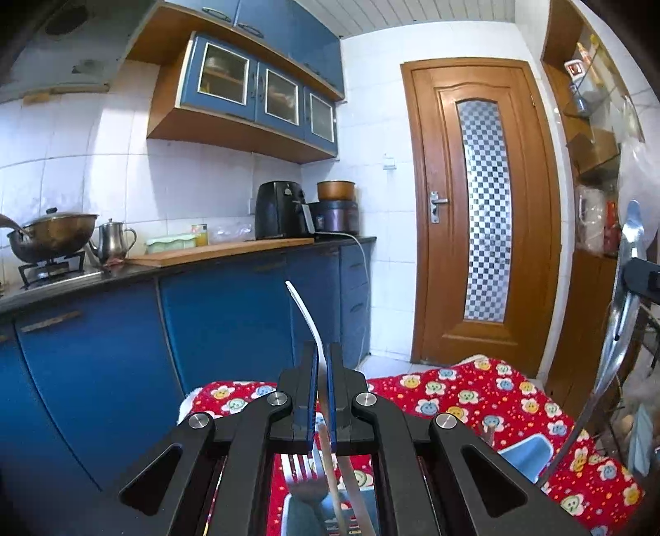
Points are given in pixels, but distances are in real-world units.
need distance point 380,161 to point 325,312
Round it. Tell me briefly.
About 96 centimetres apart.
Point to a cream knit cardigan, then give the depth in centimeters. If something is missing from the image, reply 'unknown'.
unknown
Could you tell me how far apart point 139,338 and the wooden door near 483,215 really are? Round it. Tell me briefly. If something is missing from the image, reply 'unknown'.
Estimated: 153 centimetres.
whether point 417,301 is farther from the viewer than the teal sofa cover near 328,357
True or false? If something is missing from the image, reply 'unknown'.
unknown
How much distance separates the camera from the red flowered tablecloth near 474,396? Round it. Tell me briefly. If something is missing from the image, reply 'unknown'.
Close to 32 centimetres.
